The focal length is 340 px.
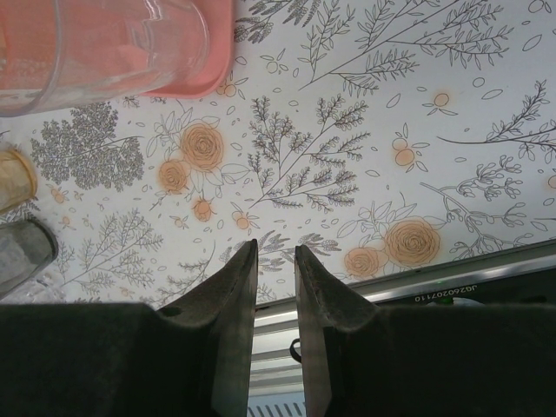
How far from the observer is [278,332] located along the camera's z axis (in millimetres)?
322

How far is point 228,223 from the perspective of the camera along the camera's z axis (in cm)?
29.7

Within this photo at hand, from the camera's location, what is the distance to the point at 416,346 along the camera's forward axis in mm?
33

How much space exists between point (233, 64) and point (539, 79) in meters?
0.196

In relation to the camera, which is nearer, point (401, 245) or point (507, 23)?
point (507, 23)

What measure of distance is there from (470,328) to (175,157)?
0.283 metres

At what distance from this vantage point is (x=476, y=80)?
0.689 feet

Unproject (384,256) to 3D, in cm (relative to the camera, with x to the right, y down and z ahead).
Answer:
(8.2, 3.9, 26.6)

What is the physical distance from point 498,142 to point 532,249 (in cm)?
8.1

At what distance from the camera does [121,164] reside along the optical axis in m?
0.309

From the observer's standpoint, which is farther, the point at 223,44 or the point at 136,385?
the point at 223,44

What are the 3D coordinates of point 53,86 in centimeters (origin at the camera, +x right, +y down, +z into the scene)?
(-8.8, -4.7, 13.2)

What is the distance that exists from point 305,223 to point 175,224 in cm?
12.3

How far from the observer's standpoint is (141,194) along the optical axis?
31.4 centimetres

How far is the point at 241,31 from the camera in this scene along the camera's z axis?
24.0 centimetres

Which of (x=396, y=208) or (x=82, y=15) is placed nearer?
(x=82, y=15)

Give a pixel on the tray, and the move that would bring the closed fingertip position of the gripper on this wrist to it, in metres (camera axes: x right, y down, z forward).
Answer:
(204, 78), offset (-0.055, -0.116, 0.106)

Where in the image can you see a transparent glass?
(104, 43)

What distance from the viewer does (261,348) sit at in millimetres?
335
